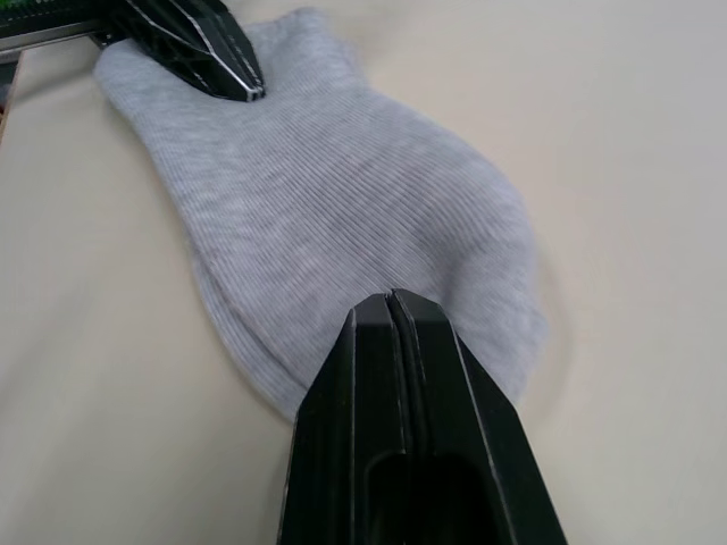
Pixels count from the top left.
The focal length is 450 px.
Estimate the camera's range to the point at x=148, y=110.
(A) 52.5 centimeters
(B) 13.4 centimeters
(C) 33.3 centimeters
(D) 21.1 centimeters
B
Quick one: how much further out is the point at x=111, y=63 than the point at x=433, y=268?
(A) 5.4 centimeters
(B) 3.4 centimeters
A
Estimate the camera's range to the point at x=203, y=319.
(A) 10.4 centimeters
(B) 20.7 centimeters
(C) 80.9 centimeters
(D) 40.9 centimeters
A
Please estimate how far the point at x=111, y=63 lies from the point at x=212, y=345.
(A) 11.5 centimeters
(B) 6.6 centimeters
(C) 19.9 centimeters
A
